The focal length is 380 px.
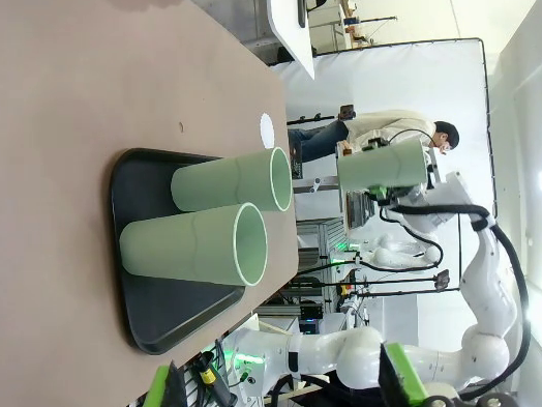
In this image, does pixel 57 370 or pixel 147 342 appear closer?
pixel 57 370

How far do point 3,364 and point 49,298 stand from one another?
8.2 centimetres

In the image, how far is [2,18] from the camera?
0.818 feet

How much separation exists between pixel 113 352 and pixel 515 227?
4.076 metres

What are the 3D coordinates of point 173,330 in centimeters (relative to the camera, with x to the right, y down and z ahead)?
(-14.4, 18.4, 51.3)

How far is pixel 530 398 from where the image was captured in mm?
2798

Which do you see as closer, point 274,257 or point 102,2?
point 102,2

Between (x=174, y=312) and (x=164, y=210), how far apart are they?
0.149m

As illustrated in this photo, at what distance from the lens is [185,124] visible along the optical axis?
0.601 m

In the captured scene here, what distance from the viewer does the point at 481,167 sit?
118.22 inches

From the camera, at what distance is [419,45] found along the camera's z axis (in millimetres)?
3039

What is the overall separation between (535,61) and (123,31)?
3.709 m

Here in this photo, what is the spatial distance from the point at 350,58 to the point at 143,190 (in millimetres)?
3160

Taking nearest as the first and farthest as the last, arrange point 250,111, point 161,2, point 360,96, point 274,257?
point 161,2 → point 250,111 → point 274,257 → point 360,96

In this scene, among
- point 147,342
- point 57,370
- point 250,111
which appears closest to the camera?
point 57,370

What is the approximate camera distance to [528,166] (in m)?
3.126

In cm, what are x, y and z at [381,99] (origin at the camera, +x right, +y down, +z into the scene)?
(97.4, -93.0, 316.6)

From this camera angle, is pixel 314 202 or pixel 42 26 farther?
pixel 314 202

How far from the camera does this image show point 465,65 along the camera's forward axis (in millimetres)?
2943

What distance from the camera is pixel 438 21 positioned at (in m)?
3.340

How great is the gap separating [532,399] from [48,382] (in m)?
4.159

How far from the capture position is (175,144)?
56.3 centimetres

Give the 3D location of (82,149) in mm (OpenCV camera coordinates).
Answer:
(-203, -60, 368)
